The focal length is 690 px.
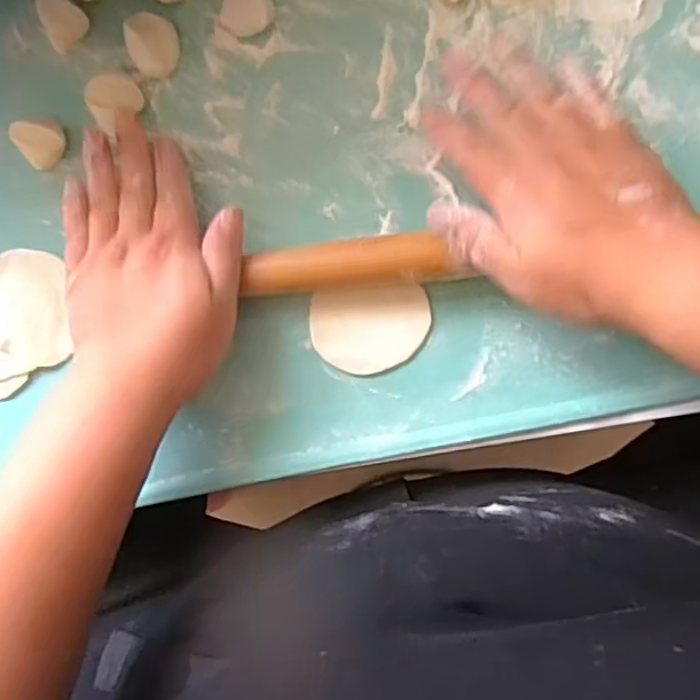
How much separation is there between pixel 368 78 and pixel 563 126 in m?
0.111

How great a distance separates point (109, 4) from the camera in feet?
1.273

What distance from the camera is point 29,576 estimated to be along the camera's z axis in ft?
0.887

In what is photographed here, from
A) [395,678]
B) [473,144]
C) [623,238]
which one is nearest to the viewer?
[395,678]

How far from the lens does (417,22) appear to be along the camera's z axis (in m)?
0.383

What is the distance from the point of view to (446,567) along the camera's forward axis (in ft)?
0.993

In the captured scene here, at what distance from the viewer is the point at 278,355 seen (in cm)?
37.9

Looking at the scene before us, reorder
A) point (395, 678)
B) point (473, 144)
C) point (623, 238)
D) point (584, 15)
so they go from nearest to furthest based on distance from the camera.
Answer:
1. point (395, 678)
2. point (623, 238)
3. point (473, 144)
4. point (584, 15)

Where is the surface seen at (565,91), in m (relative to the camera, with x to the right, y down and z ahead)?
(0.103, -0.124, 0.343)

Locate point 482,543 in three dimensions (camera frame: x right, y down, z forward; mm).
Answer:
(60, 89, 318)

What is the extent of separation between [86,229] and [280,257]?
0.333ft

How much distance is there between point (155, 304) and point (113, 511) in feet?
0.319

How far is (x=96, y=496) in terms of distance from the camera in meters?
0.293

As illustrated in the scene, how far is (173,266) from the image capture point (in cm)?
33.3

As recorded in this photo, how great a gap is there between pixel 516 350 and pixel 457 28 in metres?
0.177

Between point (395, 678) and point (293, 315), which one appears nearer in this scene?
point (395, 678)

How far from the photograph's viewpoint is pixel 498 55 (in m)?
0.352

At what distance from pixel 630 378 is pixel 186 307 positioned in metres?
0.231

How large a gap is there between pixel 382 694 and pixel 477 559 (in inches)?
4.93

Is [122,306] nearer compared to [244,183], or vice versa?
[122,306]

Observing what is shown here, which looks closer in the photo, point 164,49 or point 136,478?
point 136,478

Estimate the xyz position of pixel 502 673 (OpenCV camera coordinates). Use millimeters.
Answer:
(42, 90, 192)

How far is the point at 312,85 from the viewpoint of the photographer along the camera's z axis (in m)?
0.385
